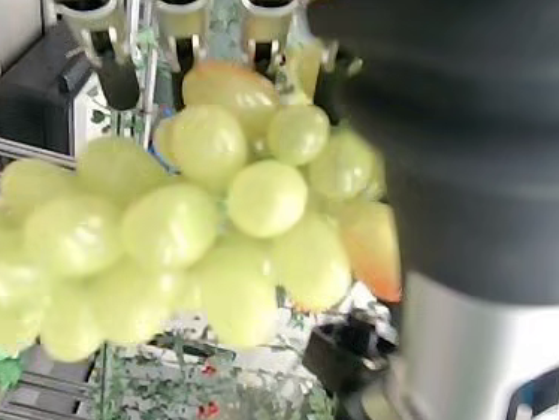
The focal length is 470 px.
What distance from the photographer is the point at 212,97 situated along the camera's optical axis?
0.135 meters

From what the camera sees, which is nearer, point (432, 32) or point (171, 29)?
point (432, 32)

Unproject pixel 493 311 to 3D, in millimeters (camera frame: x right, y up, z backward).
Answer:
(35, -17, -80)

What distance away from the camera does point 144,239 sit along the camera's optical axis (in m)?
0.106

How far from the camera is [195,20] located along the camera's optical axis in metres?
0.134

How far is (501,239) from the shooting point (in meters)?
0.070

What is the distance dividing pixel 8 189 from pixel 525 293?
12.2 cm

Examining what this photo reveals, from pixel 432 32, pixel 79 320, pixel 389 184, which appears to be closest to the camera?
pixel 432 32

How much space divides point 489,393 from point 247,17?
0.346ft

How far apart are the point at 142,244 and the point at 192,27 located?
0.067 meters

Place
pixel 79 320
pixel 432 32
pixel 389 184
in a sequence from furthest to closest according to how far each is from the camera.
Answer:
1. pixel 79 320
2. pixel 389 184
3. pixel 432 32

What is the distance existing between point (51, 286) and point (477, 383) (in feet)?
0.323

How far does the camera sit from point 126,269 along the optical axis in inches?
4.38

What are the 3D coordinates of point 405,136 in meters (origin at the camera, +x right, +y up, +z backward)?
(0.017, 0.010, -0.066)

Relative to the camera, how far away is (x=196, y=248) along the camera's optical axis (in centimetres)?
11.0

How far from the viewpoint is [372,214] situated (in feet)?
0.391

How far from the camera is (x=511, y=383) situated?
0.318 feet

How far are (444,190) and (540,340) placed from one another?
0.125 ft

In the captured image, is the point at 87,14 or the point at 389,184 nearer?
the point at 389,184

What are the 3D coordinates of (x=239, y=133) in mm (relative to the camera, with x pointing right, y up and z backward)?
(-10, 19, -120)

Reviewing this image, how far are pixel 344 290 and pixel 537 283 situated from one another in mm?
54

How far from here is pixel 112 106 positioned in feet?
0.504

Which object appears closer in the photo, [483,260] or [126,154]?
[483,260]
